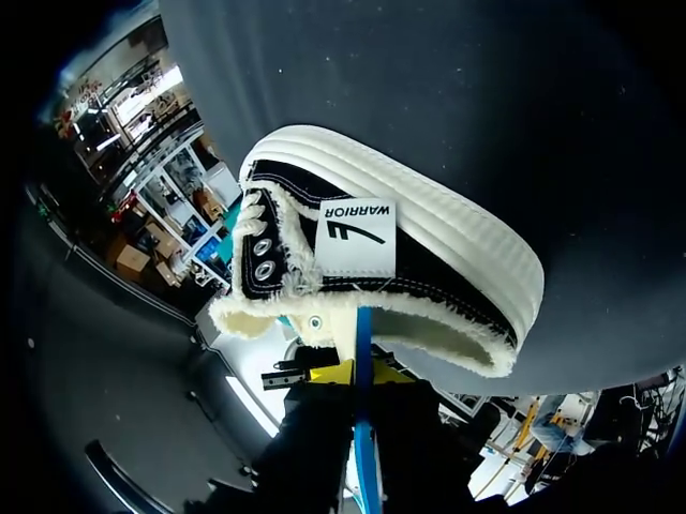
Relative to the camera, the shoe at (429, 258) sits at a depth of 8.6 centimeters.
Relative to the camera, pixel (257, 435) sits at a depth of 250.3 centimeters.
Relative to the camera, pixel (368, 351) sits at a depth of 9.6 centimeters.
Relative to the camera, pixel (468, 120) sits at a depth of 6.4 centimeters.
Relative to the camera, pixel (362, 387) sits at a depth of 8.7 centimeters.
